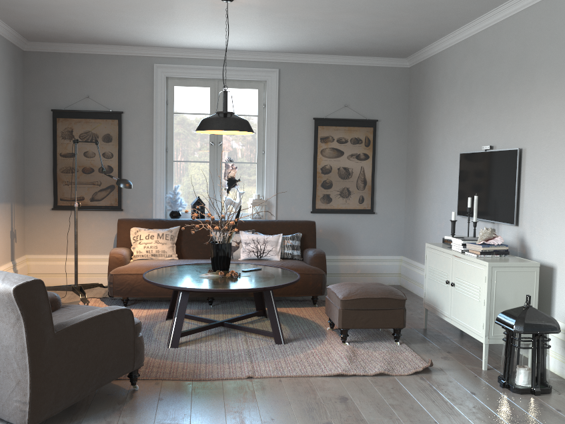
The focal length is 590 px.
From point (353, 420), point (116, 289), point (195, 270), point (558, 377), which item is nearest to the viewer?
point (353, 420)

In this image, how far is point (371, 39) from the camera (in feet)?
20.0

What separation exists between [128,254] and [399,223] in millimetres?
3287

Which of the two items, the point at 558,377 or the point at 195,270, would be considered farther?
the point at 195,270

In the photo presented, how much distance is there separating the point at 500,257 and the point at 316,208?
3.00 meters

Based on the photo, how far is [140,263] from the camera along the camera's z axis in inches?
227

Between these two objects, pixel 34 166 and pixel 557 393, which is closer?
pixel 557 393

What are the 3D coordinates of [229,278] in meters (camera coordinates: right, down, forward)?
(-0.43, 0.53, 4.76)

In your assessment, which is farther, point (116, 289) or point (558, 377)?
point (116, 289)

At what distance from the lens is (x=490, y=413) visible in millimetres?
3370

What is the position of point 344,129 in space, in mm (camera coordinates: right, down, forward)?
(739, -990, 7069)

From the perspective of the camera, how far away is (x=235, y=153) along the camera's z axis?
7.00 m

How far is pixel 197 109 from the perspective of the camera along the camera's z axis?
6911mm

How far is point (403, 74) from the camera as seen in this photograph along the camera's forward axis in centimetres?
717

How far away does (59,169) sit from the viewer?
6.66m

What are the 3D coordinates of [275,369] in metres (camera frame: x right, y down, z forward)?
(-0.05, 1.07, 4.02)

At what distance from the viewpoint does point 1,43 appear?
5.83 m

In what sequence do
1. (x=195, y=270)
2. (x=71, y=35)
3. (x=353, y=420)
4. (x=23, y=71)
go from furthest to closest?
(x=23, y=71)
(x=71, y=35)
(x=195, y=270)
(x=353, y=420)

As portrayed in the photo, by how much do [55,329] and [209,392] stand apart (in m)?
1.03

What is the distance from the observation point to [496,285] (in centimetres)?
409

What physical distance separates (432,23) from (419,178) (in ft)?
6.26

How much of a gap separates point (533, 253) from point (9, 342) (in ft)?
11.8

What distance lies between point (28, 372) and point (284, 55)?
495 centimetres
